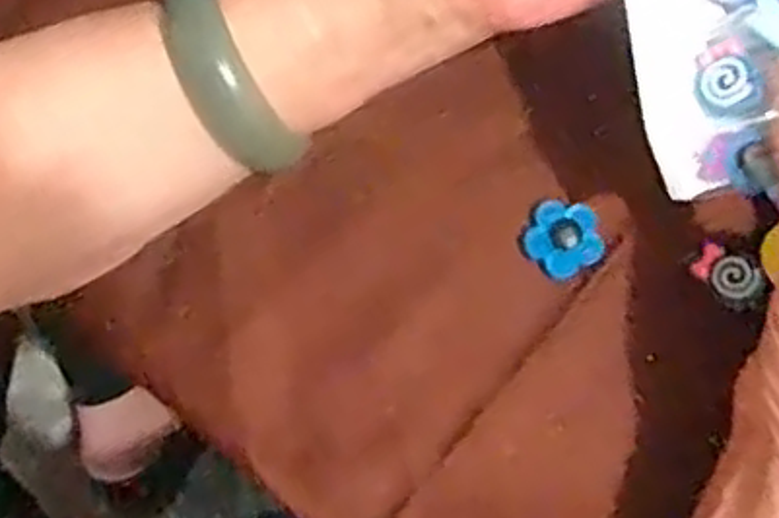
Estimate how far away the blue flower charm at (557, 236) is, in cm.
37.2
